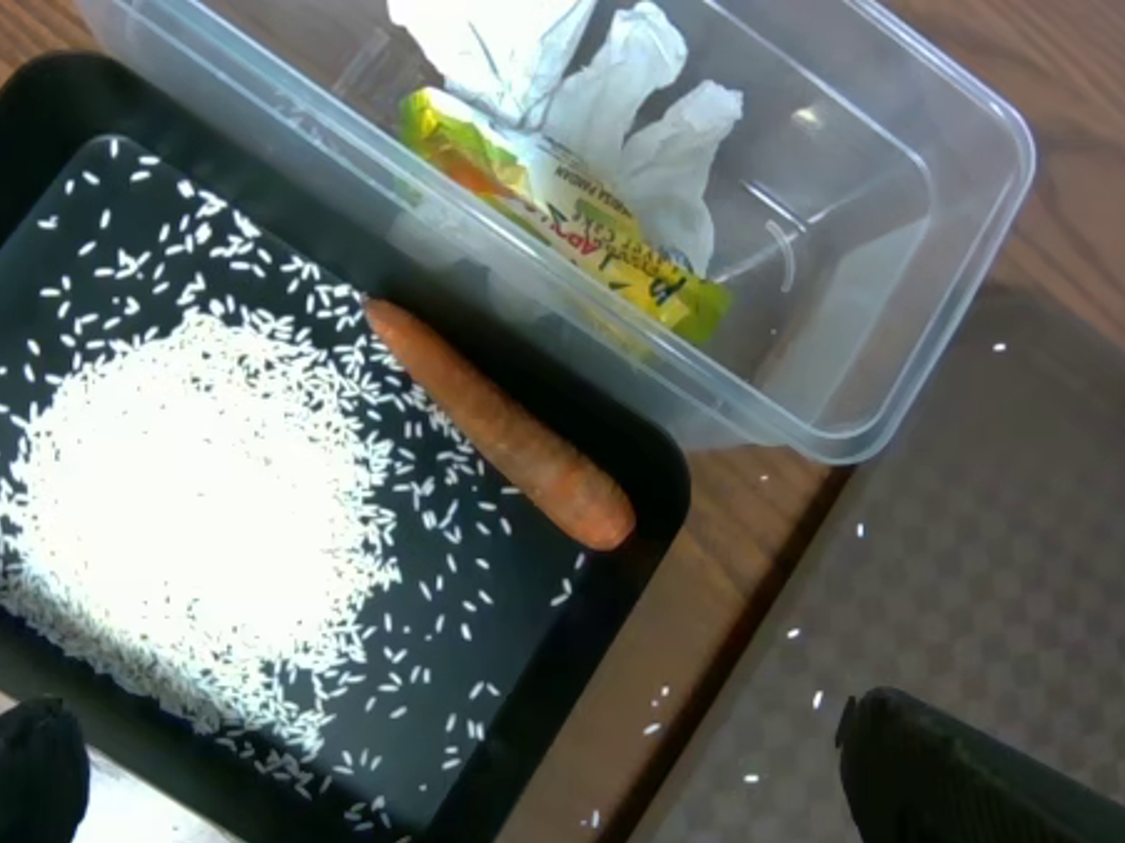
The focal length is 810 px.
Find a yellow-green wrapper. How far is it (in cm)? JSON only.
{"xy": [515, 170], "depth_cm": 27.0}
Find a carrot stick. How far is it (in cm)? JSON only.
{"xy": [547, 470], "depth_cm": 29.2}
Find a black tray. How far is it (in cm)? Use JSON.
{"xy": [71, 101], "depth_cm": 28.6}
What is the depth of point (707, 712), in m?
0.317
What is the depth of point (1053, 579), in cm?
34.2
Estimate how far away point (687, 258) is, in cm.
31.6
